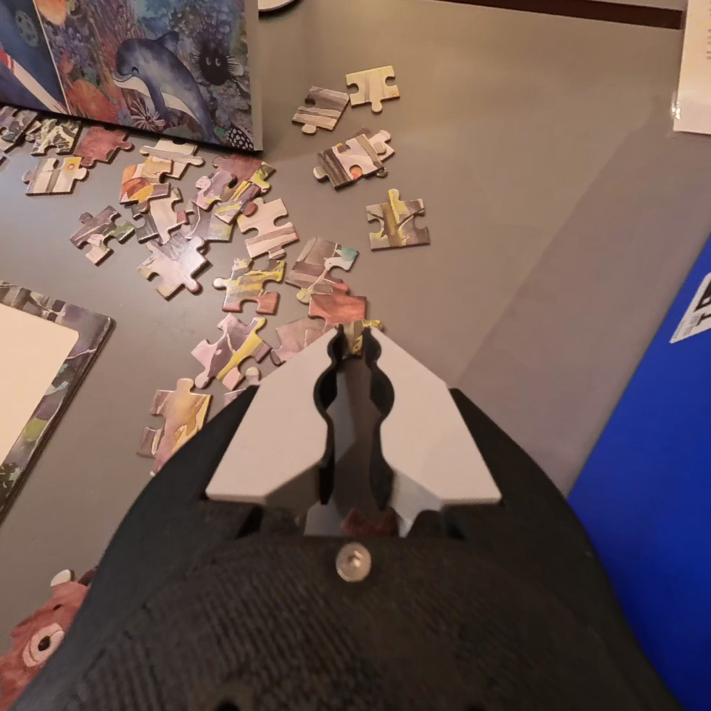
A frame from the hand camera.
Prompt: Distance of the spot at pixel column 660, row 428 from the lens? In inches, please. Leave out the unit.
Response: 4.0

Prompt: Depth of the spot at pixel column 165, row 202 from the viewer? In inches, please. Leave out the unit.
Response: 7.7

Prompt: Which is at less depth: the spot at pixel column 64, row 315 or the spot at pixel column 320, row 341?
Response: spot at pixel column 320, row 341

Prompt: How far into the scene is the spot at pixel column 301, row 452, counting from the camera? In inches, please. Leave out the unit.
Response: 2.9

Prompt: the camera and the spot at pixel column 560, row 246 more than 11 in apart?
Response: no

